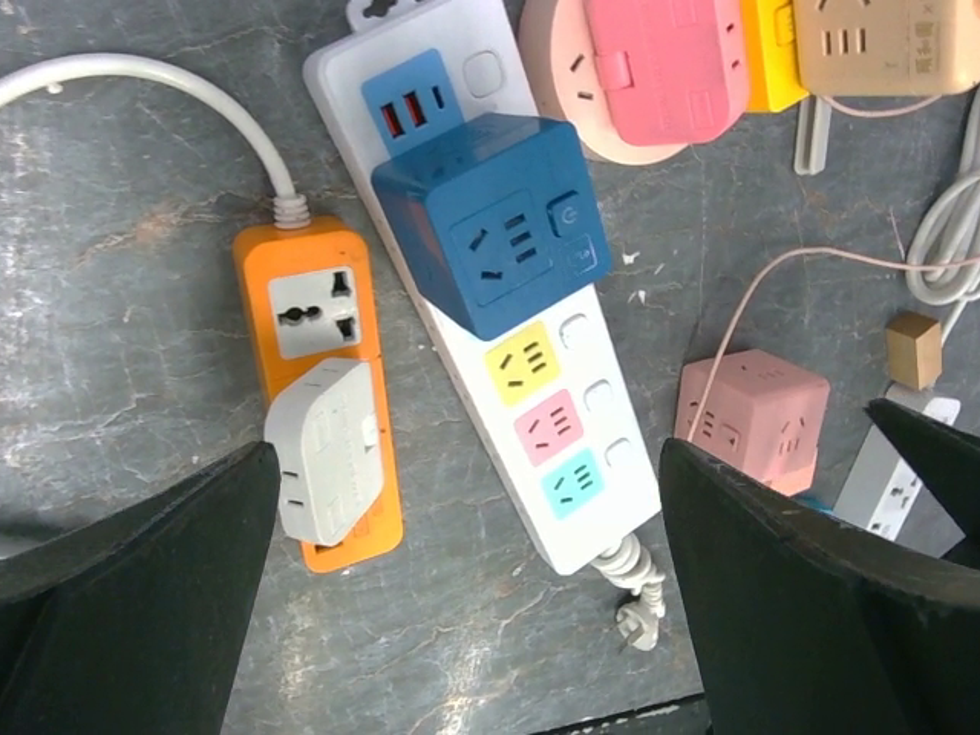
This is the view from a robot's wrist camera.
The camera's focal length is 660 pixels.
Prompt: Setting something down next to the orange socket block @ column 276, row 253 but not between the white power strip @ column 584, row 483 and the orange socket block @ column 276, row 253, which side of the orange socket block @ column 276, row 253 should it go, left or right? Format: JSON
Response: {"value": "left"}

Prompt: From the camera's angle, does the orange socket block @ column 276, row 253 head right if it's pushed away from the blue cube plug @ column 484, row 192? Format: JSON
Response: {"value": "no"}

